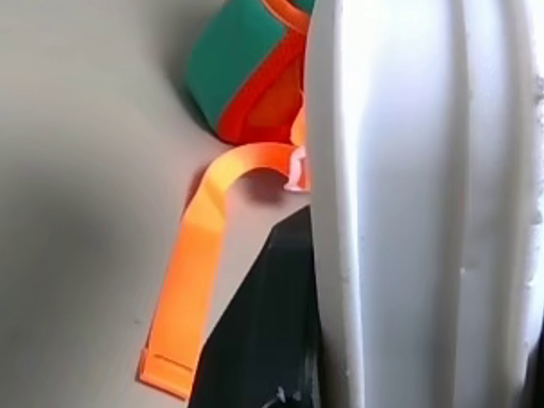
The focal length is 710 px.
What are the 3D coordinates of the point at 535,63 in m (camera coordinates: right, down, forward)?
(0.028, -0.015, 0.072)

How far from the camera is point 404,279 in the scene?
0.262 feet

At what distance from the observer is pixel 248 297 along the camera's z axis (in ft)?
0.306

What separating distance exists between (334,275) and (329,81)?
2.2cm

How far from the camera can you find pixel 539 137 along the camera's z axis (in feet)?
0.239

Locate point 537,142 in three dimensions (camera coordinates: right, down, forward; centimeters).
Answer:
(2.8, -0.7, 7.3)

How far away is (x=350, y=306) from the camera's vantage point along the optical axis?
8.1 centimetres

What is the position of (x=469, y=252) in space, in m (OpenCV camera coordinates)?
(0.022, 0.005, 0.077)

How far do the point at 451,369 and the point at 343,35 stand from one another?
0.133 ft

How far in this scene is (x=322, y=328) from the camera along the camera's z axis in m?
0.085

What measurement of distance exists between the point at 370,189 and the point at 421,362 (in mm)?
22

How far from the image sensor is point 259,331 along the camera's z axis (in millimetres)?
86

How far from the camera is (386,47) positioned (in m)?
0.075

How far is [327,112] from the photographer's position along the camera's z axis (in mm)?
76

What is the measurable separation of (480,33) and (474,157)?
0.013 m

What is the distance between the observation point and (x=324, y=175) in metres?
0.078
